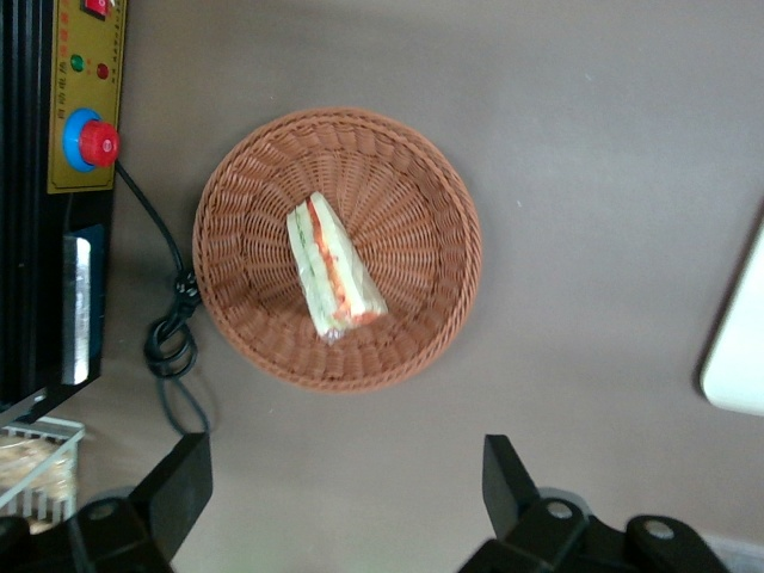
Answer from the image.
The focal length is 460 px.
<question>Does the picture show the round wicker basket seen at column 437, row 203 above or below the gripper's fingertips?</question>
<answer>above</answer>
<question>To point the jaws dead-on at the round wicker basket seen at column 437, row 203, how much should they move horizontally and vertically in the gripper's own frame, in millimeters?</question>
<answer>right by 68mm / up by 90mm</answer>
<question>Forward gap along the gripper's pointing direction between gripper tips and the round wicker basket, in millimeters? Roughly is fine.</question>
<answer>around 335mm</answer>
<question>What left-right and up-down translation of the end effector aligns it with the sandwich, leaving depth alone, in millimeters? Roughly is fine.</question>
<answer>left by 33mm / up by 27mm</answer>
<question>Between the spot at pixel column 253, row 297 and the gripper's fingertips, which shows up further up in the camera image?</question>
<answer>the spot at pixel column 253, row 297</answer>
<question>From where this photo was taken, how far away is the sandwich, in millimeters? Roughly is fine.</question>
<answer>around 430mm</answer>
